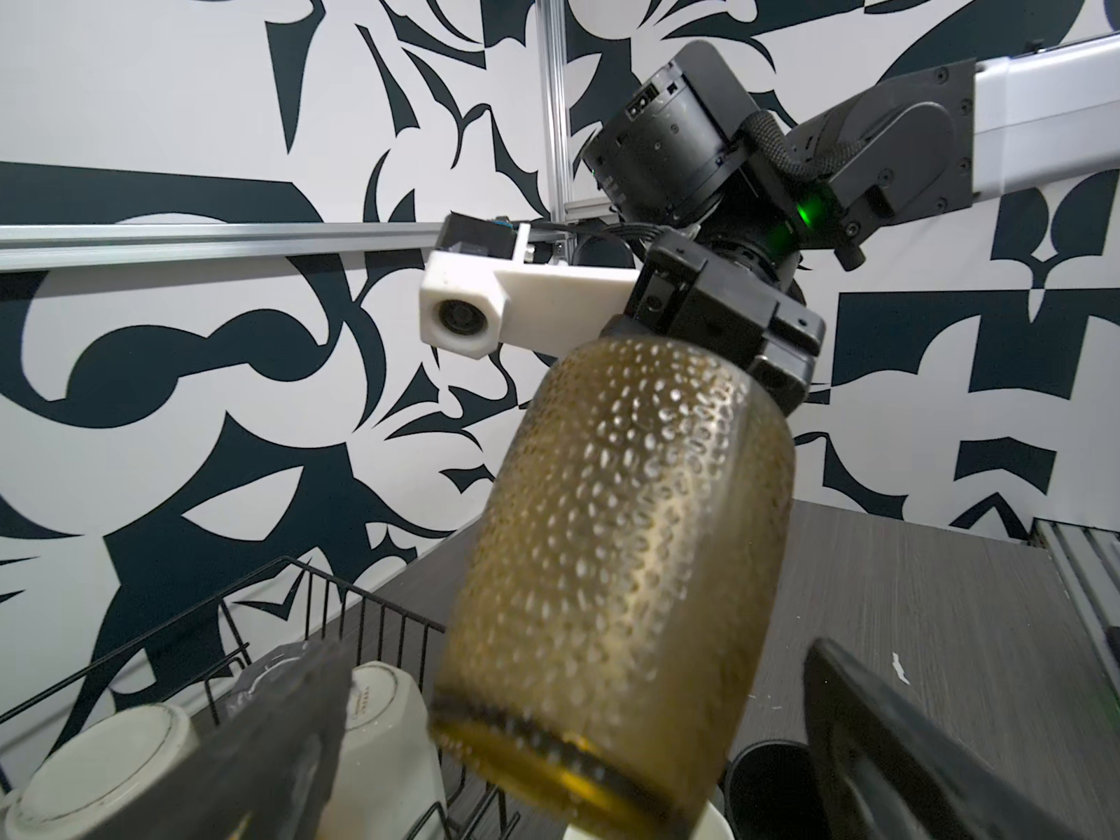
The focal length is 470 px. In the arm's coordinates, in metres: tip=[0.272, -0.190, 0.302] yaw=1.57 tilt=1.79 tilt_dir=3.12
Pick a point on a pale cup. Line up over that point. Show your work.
Pale cup: at (384, 722)
Where the gripper would land: (567, 669)
Error right in the image ≈ -0.119 m
Error up in the image ≈ 0.135 m (as if seen from straight overhead; perspective puts the point's pixel below the landing spot)
Image right, in the arm's axes = (cos(yaw), sin(yaw)) = (cos(1.57), sin(1.57)) = (0.001, 1.000)
Image up, in the arm's axes = (-sin(yaw), cos(yaw)) = (-1.000, 0.001)
Move = error right × image right + error up × image up = -0.119 × (0.001, 1.000) + 0.135 × (-1.000, 0.001) = (-0.135, -0.119) m
New position = tip + move = (0.272, -0.190) + (-0.135, -0.119) = (0.137, -0.309) m
Distance to move = √((-0.135)² + (-0.119)²) = 0.180 m
Already lined up (within 0.02 m)? 0.180 ≥ 0.02, so no
